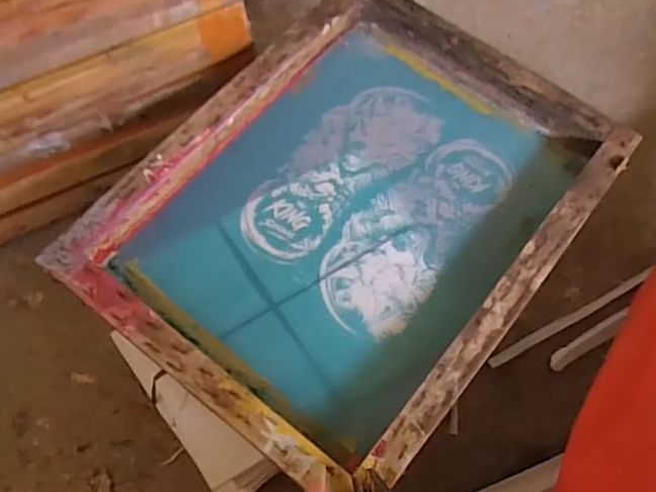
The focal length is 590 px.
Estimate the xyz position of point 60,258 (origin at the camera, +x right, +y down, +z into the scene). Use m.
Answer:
(-0.228, 0.012, 0.508)

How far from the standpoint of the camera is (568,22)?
803 mm

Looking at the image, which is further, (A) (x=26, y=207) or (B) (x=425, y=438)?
(A) (x=26, y=207)

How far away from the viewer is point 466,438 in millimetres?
601

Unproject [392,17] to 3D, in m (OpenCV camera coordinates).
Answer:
(0.070, -0.243, 0.647)

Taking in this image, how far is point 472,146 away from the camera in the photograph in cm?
60.9

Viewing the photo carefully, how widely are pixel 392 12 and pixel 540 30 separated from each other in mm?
266

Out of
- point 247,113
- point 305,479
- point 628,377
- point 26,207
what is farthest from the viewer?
point 26,207

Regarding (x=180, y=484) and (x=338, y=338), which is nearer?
(x=338, y=338)

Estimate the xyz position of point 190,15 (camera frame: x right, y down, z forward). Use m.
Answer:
(-0.125, -0.211, 0.562)

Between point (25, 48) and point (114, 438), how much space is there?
0.389 metres

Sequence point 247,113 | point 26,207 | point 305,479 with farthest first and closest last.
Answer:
point 26,207 > point 247,113 > point 305,479

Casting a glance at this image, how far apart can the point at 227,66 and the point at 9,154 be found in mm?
244

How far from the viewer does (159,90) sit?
0.629 m

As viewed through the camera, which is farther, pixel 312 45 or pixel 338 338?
pixel 312 45

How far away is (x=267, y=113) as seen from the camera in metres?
0.621

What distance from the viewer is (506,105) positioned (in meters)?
0.618

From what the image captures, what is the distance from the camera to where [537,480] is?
1.697ft

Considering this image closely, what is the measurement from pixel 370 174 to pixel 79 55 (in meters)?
0.284

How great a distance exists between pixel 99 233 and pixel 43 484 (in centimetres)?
29.0

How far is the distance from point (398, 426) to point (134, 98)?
0.425 metres

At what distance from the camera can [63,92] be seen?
0.572m

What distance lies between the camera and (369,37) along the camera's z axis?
667 mm
